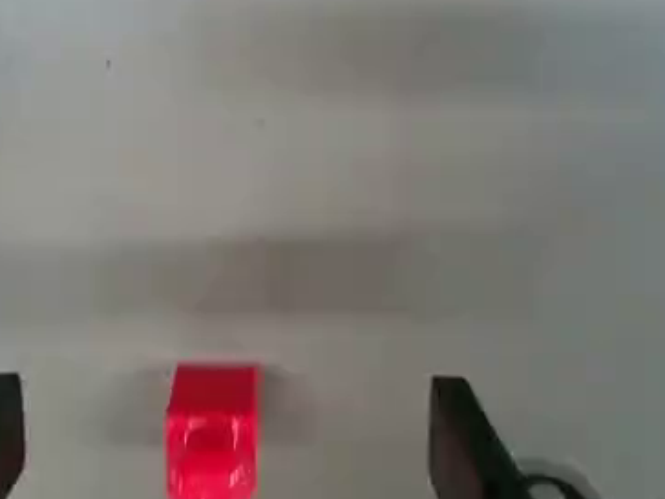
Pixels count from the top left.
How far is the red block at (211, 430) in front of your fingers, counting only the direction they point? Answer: About 79 mm, forward only.
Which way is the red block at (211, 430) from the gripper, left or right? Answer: Left, judging by the image.
